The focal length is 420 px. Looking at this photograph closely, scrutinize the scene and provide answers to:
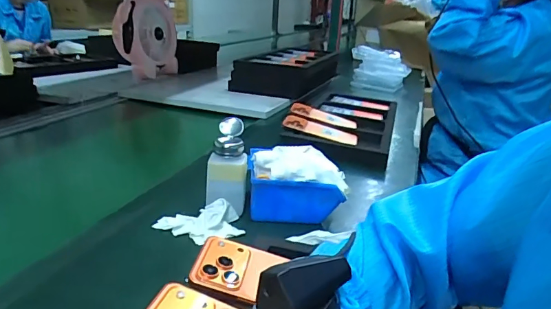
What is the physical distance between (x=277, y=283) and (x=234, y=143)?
32.1cm

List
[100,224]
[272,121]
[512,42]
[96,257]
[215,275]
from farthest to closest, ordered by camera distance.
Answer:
[272,121]
[512,42]
[100,224]
[96,257]
[215,275]

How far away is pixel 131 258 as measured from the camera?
48.1cm

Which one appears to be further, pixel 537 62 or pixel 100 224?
pixel 537 62

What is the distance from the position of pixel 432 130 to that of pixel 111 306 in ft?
3.061

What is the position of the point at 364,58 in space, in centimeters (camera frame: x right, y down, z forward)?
(30.4, -33.0, 143.4)

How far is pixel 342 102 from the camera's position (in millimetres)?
1127

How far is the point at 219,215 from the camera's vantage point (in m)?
0.540

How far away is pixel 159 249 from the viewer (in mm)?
497

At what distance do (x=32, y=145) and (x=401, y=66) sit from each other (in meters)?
1.135

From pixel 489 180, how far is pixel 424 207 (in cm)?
6.4

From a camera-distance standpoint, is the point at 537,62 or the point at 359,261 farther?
the point at 537,62

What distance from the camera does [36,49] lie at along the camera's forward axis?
1.588 m

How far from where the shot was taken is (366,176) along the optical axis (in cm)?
78.0

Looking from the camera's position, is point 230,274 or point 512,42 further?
point 512,42

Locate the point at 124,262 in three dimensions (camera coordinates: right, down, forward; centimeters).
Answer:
(-17.1, 12.3, 47.5)

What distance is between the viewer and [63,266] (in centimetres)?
44.8

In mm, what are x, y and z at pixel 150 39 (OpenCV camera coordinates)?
(-368, -340, 1251)

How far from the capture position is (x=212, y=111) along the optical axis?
1070 millimetres

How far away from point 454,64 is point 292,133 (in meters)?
0.401

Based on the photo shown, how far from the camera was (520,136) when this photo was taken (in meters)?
0.304

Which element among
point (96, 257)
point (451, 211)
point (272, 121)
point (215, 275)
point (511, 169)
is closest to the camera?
point (511, 169)

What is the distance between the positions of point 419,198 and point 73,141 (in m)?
0.775
